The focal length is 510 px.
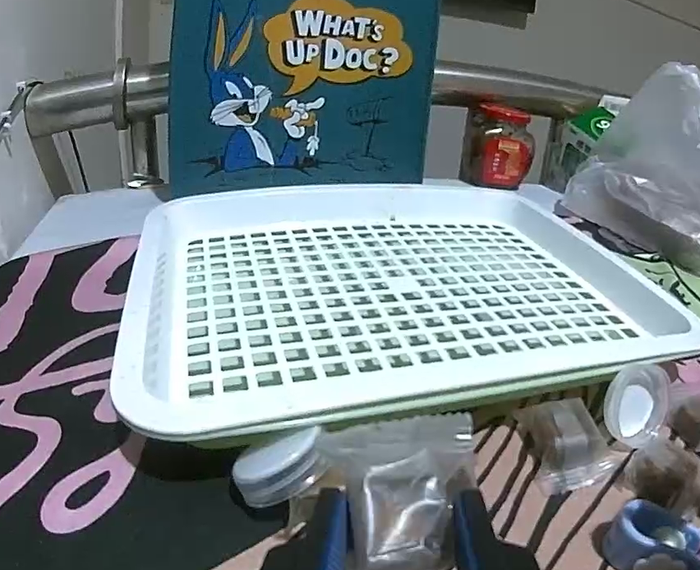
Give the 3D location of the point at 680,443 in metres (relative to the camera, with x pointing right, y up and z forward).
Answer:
(0.167, -0.075, 0.206)

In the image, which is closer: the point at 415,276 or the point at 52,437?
the point at 52,437

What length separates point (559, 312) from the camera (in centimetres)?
29.6

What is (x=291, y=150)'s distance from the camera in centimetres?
48.4

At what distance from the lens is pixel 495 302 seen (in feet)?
0.988

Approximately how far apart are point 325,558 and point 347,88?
0.459 metres

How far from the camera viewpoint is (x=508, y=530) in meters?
0.165

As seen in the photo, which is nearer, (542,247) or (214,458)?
(214,458)

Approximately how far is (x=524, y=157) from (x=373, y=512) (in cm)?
55.6

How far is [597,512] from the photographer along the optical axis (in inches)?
6.76

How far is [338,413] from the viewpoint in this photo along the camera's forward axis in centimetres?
17.6

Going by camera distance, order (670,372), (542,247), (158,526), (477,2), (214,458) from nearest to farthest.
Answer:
(158,526) < (214,458) < (670,372) < (542,247) < (477,2)

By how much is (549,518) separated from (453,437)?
8.4cm

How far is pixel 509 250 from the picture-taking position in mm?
379

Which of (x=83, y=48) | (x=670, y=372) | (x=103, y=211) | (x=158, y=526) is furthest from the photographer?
(x=83, y=48)

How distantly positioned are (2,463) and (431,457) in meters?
0.190

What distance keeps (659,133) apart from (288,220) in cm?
37.3

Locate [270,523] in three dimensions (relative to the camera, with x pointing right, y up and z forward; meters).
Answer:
(-0.030, -0.085, 0.166)

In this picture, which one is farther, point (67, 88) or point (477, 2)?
point (477, 2)

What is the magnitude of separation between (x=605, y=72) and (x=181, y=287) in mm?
2037

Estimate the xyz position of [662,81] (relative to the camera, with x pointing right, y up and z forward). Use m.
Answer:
(0.295, 0.215, 0.400)

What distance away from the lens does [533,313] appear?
289 mm

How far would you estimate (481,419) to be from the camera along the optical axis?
221mm
